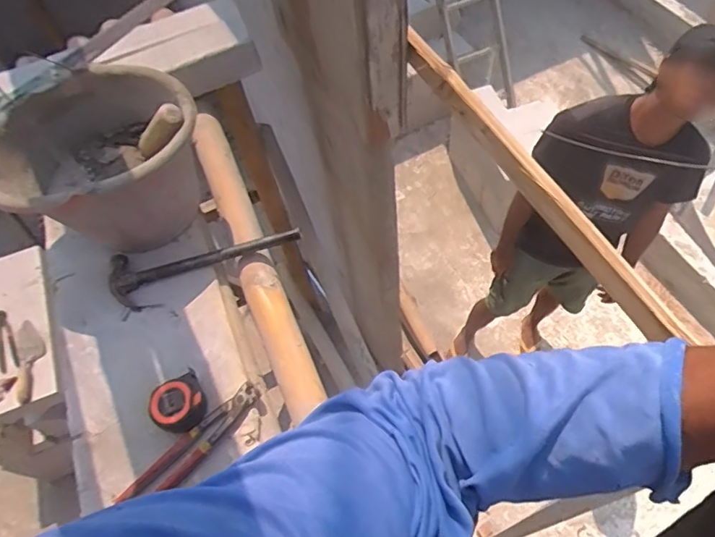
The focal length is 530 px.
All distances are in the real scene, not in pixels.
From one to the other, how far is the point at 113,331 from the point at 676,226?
234.8 centimetres

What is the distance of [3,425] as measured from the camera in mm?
1772

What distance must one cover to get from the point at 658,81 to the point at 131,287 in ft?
4.020

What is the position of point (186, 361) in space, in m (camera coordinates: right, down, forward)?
(-0.247, 0.135, 0.790)

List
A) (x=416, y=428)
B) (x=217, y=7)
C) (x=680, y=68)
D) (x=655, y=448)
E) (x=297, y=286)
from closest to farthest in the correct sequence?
(x=655, y=448)
(x=416, y=428)
(x=217, y=7)
(x=680, y=68)
(x=297, y=286)

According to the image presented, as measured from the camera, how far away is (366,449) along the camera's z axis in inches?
10.36

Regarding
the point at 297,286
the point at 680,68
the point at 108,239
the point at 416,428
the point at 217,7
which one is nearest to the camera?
the point at 416,428

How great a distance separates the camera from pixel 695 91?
116.1 centimetres

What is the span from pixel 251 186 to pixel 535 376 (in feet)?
4.669

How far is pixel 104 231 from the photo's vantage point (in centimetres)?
82.5

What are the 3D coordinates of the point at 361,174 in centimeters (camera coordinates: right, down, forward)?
(1.0, -22.1, 125.0)

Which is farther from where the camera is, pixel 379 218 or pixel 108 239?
pixel 379 218

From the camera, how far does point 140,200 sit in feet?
2.557

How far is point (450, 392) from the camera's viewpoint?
0.278m

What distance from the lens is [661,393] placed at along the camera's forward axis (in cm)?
21.4

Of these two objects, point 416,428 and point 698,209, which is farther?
point 698,209

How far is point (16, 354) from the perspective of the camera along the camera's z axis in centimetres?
177.6

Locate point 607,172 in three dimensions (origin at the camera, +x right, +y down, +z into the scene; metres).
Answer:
(0.658, -0.252, 1.355)

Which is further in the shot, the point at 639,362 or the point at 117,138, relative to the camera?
the point at 117,138

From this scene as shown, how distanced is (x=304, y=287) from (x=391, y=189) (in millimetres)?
836

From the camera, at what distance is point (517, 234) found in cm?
168.0

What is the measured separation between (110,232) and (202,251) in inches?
5.30

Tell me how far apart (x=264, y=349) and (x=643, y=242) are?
4.200 feet
